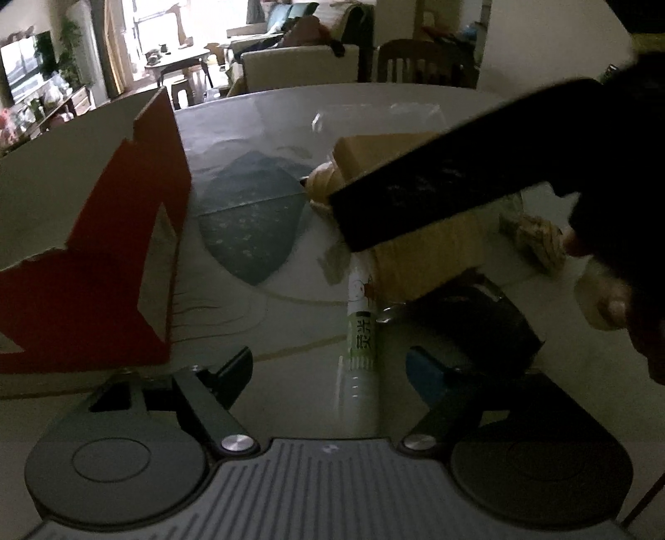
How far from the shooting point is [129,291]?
139 millimetres

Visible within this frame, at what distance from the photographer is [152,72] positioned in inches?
88.46

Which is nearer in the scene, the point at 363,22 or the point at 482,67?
the point at 482,67

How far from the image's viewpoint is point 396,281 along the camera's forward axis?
0.590ft

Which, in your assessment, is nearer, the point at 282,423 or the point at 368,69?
the point at 282,423

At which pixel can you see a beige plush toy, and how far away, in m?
[323, 182], 0.228 m

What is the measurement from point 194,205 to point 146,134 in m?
0.110

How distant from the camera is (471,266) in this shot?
187 millimetres

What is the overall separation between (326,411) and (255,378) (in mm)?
47

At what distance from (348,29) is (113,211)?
208.2 cm

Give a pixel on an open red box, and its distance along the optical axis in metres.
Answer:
(104, 291), 0.121 metres

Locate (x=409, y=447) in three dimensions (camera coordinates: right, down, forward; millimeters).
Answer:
(18, 38, 60)

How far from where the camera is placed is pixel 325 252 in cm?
24.3

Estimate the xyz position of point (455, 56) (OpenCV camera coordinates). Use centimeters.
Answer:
(49.9, -87.5, 92.5)

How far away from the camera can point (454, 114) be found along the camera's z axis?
0.447 m

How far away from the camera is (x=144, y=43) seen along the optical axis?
2.862 m

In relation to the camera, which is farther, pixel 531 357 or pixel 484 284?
pixel 484 284

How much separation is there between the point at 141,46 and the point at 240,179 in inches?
190.54

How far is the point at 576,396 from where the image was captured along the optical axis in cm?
16.3
